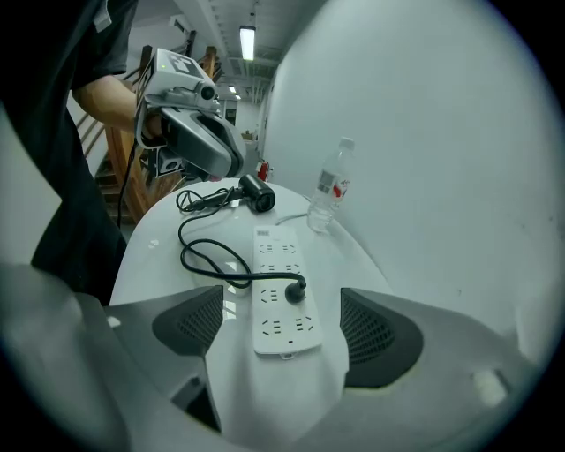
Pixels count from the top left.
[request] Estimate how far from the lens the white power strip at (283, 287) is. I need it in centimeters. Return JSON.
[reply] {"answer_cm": 18.9}
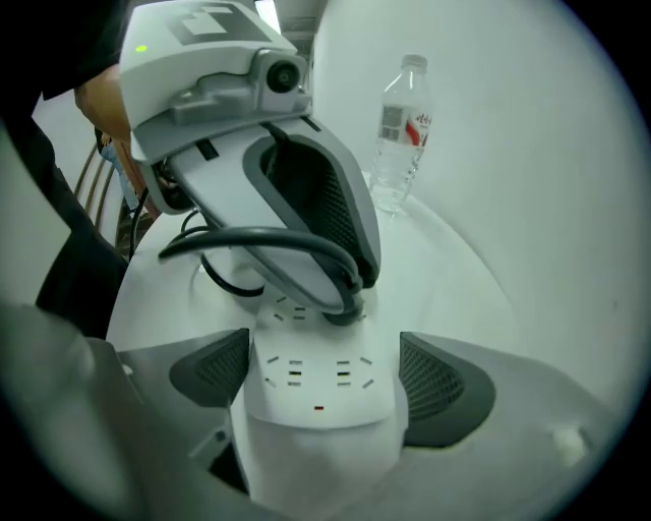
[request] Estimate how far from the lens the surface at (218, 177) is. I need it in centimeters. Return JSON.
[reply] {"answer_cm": 6.2}
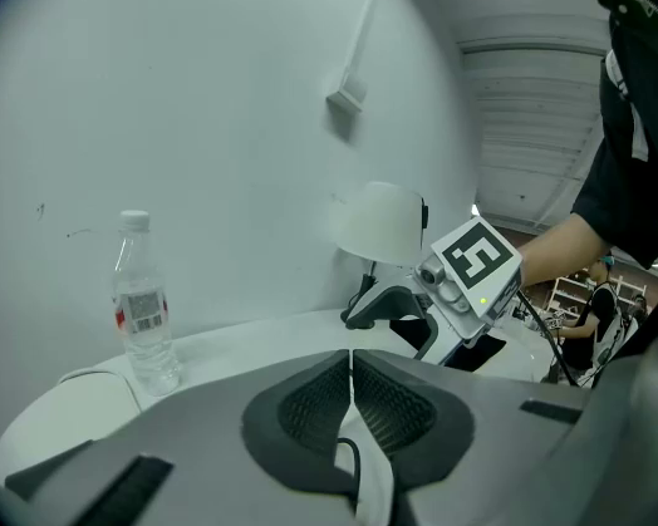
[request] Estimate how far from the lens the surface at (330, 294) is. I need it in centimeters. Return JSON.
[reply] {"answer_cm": 56.2}
